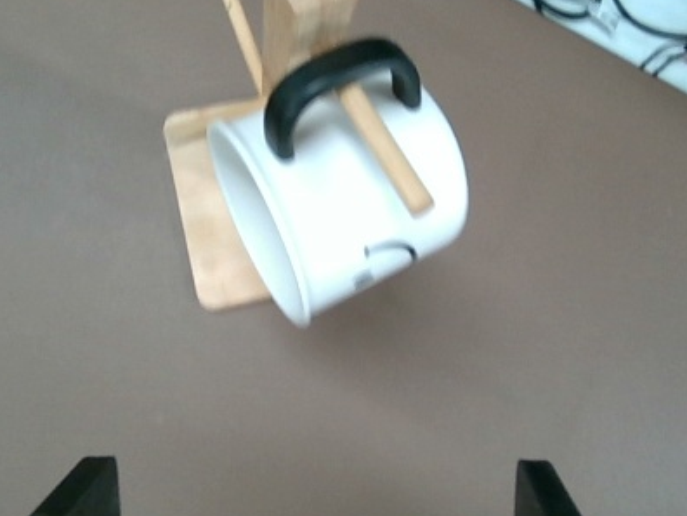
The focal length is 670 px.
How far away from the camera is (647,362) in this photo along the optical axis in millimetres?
577

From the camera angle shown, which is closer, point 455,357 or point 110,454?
point 110,454

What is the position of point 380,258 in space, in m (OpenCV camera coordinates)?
(0.015, 0.000, 0.276)

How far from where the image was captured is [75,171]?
0.541m

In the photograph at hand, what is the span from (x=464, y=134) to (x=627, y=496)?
33.5cm

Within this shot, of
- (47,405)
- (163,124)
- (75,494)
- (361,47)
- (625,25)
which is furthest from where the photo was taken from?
(625,25)

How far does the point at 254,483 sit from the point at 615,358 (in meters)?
0.319

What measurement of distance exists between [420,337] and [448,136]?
30.4 centimetres

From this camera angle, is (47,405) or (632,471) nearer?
(47,405)

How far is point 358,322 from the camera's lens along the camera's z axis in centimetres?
55.2

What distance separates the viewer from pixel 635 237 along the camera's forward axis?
1.937 feet

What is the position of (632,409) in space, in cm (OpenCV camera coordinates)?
(24.7, 12.9, 56.9)

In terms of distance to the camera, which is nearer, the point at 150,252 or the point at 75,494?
the point at 75,494

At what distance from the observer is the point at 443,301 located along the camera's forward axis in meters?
0.563

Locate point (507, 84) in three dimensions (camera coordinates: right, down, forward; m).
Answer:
(0.147, -0.156, 0.595)

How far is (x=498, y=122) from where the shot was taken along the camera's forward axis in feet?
1.935

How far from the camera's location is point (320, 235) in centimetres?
25.9

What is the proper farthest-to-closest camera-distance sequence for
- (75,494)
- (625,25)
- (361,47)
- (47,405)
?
(625,25)
(47,405)
(361,47)
(75,494)

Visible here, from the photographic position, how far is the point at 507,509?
545mm

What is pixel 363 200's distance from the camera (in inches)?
10.30

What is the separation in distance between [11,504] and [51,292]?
0.157 metres

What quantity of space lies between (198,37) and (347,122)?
1.171 feet

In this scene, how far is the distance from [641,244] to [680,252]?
3.9cm
